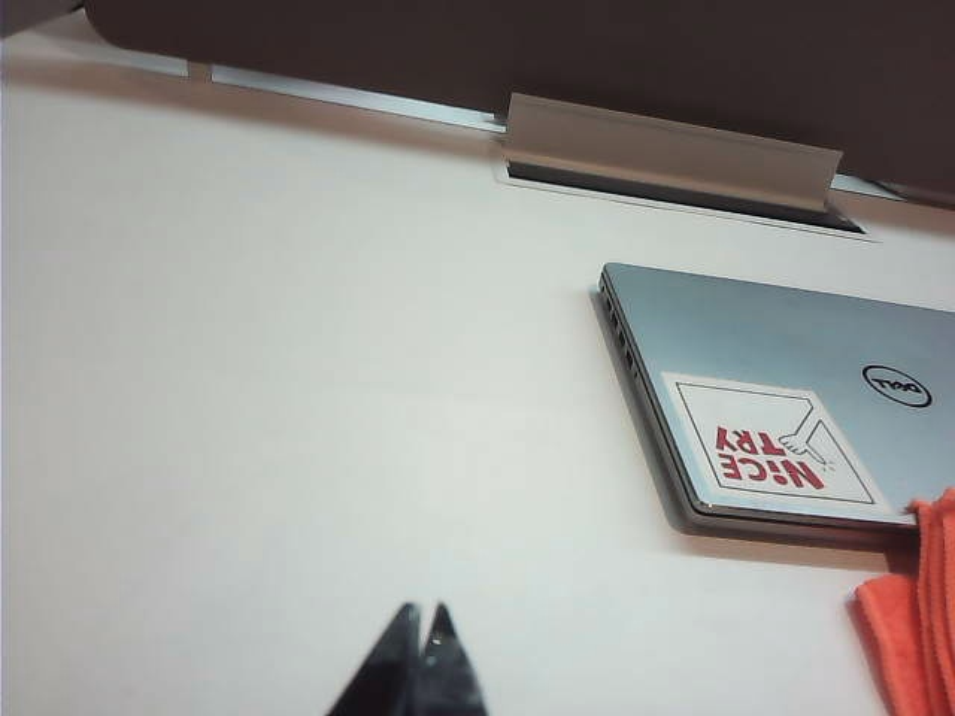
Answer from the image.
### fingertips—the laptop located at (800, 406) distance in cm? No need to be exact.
34 centimeters

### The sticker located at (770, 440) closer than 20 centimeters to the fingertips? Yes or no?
no

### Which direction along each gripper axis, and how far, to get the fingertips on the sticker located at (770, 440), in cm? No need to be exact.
right by 15 centimeters, then down by 12 centimeters, then forward by 22 centimeters

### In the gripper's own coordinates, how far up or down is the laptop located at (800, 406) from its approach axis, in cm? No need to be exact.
down by 13 centimeters

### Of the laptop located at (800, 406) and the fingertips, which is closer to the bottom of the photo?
the fingertips

